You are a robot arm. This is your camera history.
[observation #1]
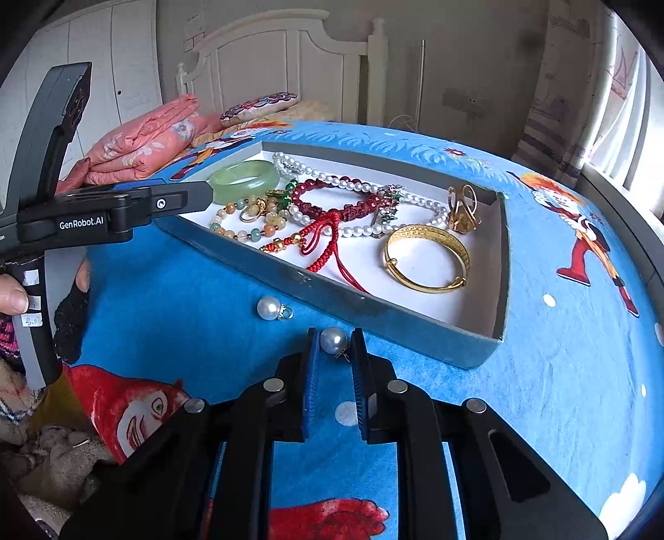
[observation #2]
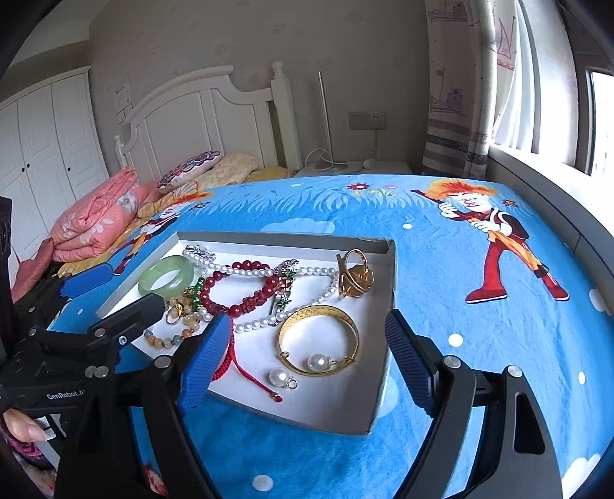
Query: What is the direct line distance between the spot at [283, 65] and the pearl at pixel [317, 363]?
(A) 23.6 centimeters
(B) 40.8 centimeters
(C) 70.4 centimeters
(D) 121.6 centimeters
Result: D
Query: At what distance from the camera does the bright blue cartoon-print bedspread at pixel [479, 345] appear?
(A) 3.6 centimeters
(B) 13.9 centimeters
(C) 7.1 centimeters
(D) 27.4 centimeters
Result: B
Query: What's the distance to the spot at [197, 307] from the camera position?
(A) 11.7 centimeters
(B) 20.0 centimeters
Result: B
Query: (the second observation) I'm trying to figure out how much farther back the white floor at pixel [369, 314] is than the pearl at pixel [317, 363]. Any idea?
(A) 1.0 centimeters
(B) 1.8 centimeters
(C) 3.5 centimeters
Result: C
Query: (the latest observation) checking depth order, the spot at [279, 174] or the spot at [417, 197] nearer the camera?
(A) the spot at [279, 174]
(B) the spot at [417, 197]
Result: B
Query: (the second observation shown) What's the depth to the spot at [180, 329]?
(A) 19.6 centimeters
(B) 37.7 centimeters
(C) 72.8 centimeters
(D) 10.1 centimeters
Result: A
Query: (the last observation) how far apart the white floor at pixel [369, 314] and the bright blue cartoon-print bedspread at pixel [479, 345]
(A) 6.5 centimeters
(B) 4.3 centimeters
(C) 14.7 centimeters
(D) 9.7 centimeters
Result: D
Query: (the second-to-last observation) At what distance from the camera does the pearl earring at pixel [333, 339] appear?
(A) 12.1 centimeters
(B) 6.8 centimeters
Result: A
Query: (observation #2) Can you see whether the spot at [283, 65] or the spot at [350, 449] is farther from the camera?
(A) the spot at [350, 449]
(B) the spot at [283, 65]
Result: B
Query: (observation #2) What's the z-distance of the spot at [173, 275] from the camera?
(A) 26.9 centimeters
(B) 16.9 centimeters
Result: A
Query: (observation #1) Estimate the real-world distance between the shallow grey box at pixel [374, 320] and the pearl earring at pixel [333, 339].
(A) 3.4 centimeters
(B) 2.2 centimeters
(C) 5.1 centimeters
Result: B
